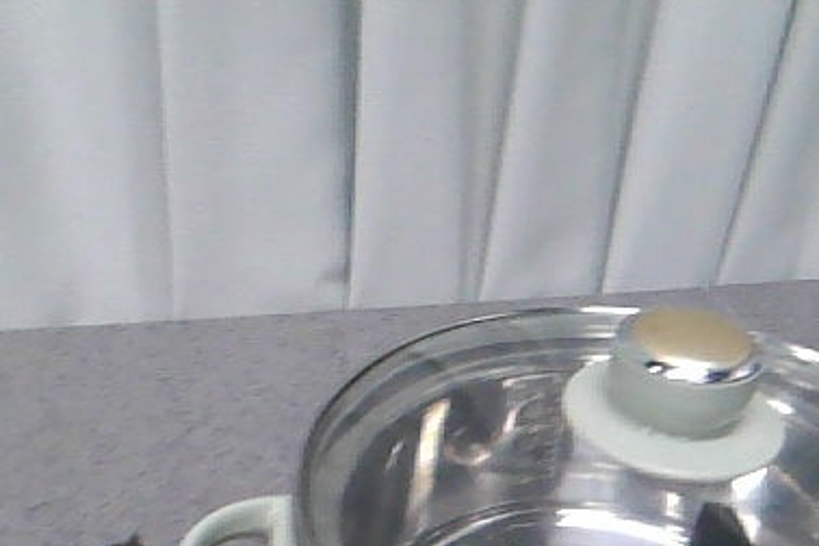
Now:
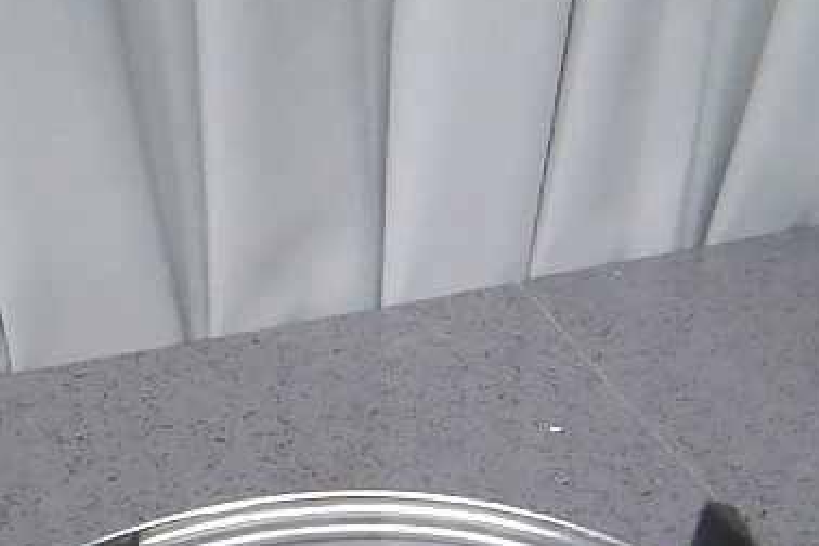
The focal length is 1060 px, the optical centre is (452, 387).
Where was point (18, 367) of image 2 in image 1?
[354, 301]
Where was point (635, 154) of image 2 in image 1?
[808, 194]
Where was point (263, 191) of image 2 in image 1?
[533, 194]
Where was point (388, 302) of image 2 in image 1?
[608, 289]
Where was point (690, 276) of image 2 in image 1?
out of view
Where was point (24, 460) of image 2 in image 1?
[363, 354]
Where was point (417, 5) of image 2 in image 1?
[657, 70]
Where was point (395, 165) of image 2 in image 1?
[626, 185]
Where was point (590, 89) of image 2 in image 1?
[777, 140]
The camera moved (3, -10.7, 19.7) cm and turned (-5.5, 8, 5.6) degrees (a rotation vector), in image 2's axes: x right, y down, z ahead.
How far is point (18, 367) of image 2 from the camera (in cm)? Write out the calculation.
Same point in image 1: (354, 301)
Lens distortion: small
Corrected for the turn = (354, 301) rotated by (5.5, -8, -5.6) degrees = (186, 212)
Shift in x = 186 - 18 = 168 px
Pixels from centre = 186 - 452 = -266 px
Depth = (focal length * move right - pixels from centre * move ahead) / shift = (1060 * 3 - (-266) * 19.7) / 168 = (3180 - (-5240.2)) / 168 = 8420.2 / 168 = 50.1 cm
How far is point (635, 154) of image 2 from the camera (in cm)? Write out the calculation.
Same point in image 1: (808, 194)
Lens distortion: small
Corrected for the turn = (808, 194) rotated by (5.5, -8, -5.6) degrees = (631, 69)
Shift in y = 69 - 154 = -85 px
Pixels from centre = 69 - 387 = -318 px
Depth = (focal length * move down - pixels from centre * move ahead) / shift = (1060 * (-10.7) - (-318) * 19.7) / (-85) = (-11342 - (-6264.6)) / (-85) = -5077.4 / (-85) = 59.7 cm
